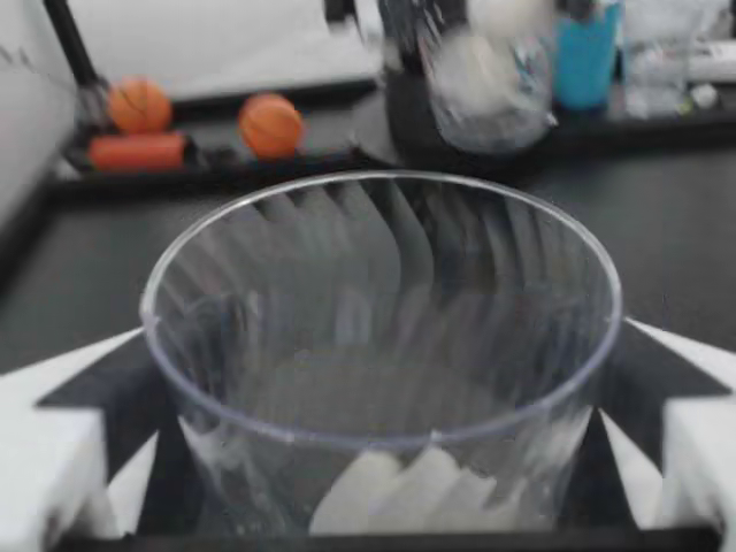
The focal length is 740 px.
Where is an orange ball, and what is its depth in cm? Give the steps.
Location: (269, 121)
Edge pixels: (239, 126), (304, 126)
Apparent size = 304 − 239 = 65 px
Physical size ≈ 6.5 cm
Distance = focal length × physical size ÷ apparent size = 740 × 6.5 ÷ 65 = 74.0 cm
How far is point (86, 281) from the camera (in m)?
0.627
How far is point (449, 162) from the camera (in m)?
0.683
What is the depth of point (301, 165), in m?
0.724
